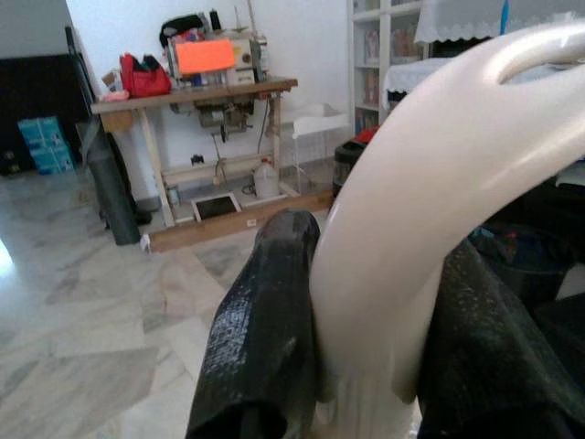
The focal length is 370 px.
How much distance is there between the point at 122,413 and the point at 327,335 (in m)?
1.199

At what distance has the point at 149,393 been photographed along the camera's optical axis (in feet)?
3.516

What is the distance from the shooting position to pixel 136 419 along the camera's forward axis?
3.288 feet

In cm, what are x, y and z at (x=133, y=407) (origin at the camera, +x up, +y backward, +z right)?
(-54.8, -103.6, -44.9)

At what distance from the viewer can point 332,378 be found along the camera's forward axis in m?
0.068

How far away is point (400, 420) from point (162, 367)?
49.07 inches

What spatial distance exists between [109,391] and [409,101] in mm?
1289

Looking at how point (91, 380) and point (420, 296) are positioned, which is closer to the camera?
point (420, 296)

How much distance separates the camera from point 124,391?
1.085 metres

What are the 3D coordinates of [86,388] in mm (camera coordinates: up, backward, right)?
(-526, -1106, -622)

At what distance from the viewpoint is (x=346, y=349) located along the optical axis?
0.205ft

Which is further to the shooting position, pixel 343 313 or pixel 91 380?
pixel 91 380

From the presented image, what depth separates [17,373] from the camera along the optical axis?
118.5 cm

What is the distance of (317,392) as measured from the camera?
7.1cm

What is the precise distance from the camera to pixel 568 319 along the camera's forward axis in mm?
884

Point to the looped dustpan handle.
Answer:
(430, 192)

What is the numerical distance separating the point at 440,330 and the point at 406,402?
20 millimetres
